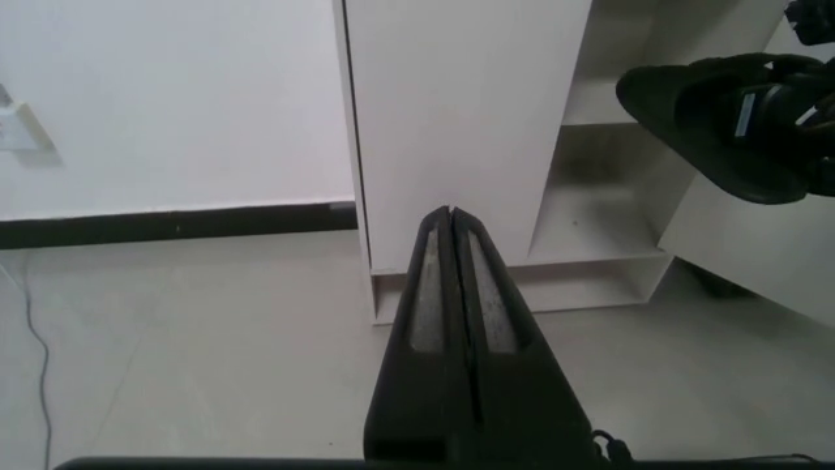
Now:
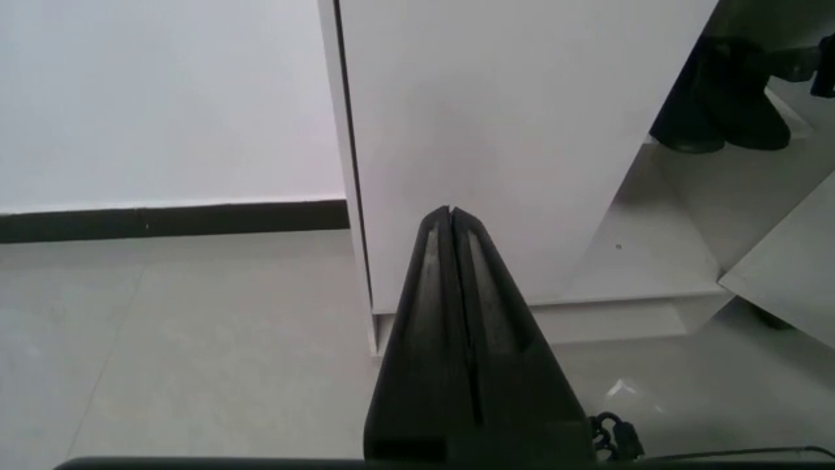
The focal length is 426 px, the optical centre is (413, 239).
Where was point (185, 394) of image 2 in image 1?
[213, 359]
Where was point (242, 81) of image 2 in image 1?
[266, 99]
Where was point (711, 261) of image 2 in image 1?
[648, 225]
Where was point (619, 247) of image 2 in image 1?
[573, 222]
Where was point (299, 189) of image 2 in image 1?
[308, 192]
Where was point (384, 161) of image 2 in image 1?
[380, 127]
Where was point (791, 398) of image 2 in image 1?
[732, 347]
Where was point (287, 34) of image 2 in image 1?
[303, 61]
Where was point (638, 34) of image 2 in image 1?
[543, 31]
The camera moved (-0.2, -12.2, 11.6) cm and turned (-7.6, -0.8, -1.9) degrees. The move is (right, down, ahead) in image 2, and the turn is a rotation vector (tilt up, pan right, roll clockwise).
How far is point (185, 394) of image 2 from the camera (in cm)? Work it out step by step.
Match in image 1: (213, 359)
Lens distortion: small
With the camera's turn undone = (213, 359) rotated by (7.6, 0.8, 1.9) degrees = (223, 293)
Disparity in y = 293 - 394 = -101 px
Pixels from centre = 293 - 239 = 54 px
Depth = (focal length × move down - pixels from centre × move ahead) / disparity = (426 × (-12.2) - 54 × 11.6) / (-101) = (-5197.2 - 626.4) / (-101) = -5823.6 / (-101) = 57.7 cm
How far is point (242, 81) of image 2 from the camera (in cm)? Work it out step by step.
Match in image 1: (266, 99)
Lens distortion: small
With the camera's turn undone = (266, 99) rotated by (7.6, 0.8, 1.9) degrees = (271, 29)
Disparity in y = 29 - 81 = -52 px
Pixels from centre = 29 - 239 = -210 px
Depth = (focal length × move down - pixels from centre × move ahead) / disparity = (426 × (-12.2) - (-210) × 11.6) / (-52) = (-5197.2 - (-2436)) / (-52) = -2761.2 / (-52) = 53.1 cm
